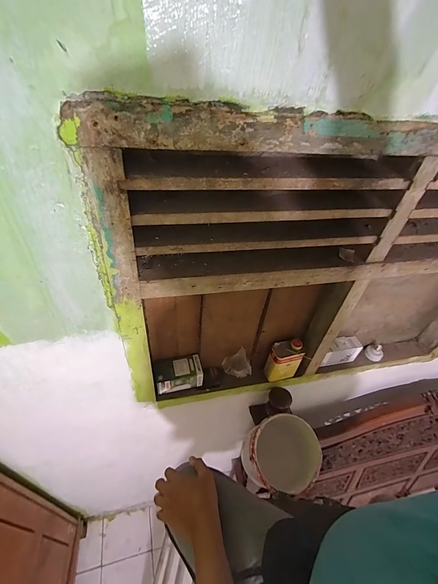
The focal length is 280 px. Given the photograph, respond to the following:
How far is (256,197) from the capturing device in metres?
0.602

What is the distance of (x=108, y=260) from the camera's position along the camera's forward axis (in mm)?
543

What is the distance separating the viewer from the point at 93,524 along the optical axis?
2063mm

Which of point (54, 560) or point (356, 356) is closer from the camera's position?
point (356, 356)

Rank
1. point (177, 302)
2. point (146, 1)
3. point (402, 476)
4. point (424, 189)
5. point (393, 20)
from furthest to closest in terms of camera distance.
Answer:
point (402, 476)
point (177, 302)
point (424, 189)
point (393, 20)
point (146, 1)

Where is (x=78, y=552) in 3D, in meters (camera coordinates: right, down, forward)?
(-0.950, 1.762, 1.911)

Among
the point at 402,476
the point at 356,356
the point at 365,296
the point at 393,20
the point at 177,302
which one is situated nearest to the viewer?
the point at 393,20

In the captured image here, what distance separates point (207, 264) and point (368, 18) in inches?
18.30

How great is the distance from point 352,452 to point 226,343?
3.381 ft

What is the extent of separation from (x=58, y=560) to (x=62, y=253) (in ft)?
6.305

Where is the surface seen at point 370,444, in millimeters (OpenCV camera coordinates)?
(778, 783, 1452)

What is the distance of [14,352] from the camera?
66.7 cm

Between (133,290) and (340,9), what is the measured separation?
0.549 meters

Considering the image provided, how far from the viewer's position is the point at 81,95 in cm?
36.2

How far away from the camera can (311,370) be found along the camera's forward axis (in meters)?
1.109

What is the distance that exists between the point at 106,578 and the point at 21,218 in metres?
2.589

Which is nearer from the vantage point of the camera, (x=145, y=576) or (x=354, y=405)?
(x=354, y=405)

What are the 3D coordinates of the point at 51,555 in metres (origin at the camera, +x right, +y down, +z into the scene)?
(-0.851, 1.338, 1.438)

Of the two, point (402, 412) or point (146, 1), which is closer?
point (146, 1)

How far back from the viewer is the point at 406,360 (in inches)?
49.44

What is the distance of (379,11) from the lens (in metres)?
0.369

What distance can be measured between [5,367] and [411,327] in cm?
147.7

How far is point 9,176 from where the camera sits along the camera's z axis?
1.333 ft
